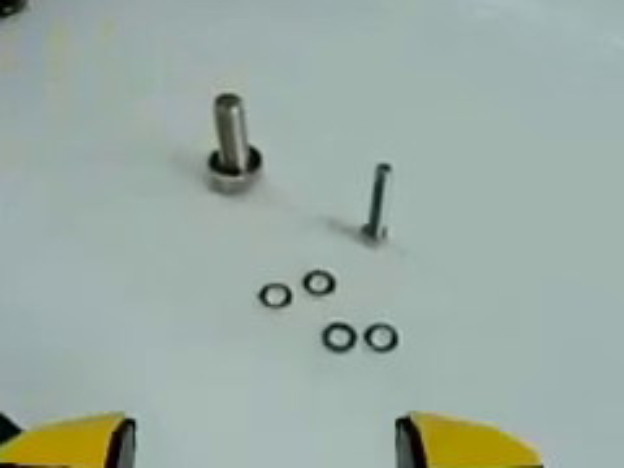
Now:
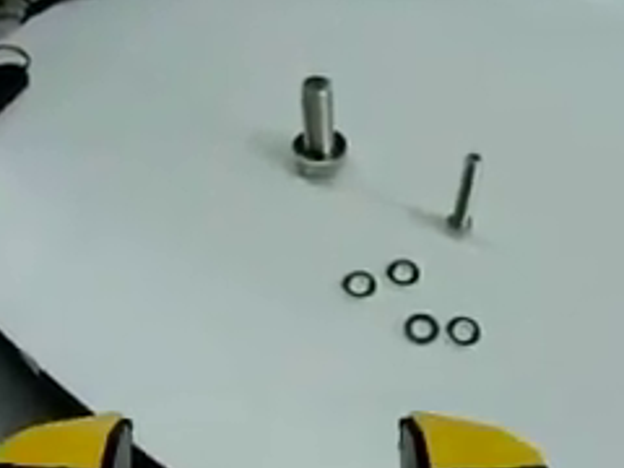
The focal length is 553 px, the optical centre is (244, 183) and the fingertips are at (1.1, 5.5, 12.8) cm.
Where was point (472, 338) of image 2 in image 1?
[390, 344]
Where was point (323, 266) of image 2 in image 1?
[240, 280]
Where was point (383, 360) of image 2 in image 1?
[302, 369]
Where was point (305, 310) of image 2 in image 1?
[222, 323]
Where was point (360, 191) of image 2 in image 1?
[275, 204]
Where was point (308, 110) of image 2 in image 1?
[221, 127]
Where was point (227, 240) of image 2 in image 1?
[145, 257]
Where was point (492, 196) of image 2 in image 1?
[407, 205]
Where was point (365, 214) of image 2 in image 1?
[280, 227]
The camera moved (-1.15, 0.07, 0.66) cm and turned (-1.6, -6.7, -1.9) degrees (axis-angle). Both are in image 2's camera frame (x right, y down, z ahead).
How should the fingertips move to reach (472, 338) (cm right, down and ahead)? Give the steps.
Same point in image 1: (390, 344)
Lens distortion: too large to triangulate
Depth by eye ≈ 27.0 cm
Right of the camera ≈ 12.2 cm
Down from the camera ≈ 8.3 cm
From the fingertips = (right, down, depth) - fingertips = (12.2, 8.3, 27.0) - (1.1, 5.5, 12.8) = (11.1, 2.8, 14.2) cm
Would closing now pinch that exact spot? no
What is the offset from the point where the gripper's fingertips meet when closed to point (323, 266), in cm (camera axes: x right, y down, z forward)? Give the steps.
Same point in image 1: (240, 280)
Lens distortion: too large to triangulate
Depth by eye ≈ 31.8 cm
Right of the camera = (x - centre x) × depth / focal length = (323 - 244) × 31.8 / 553 = 4.5 cm
Down from the camera = (y - centre y) × depth / focal length = (266 - 183) × 31.8 / 553 = 4.8 cm
From the fingertips = (right, down, depth) - fingertips = (4.5, 4.8, 31.8) - (1.1, 5.5, 12.8) = (3.4, -0.7, 19.0) cm
Would closing now pinch that exact spot? no
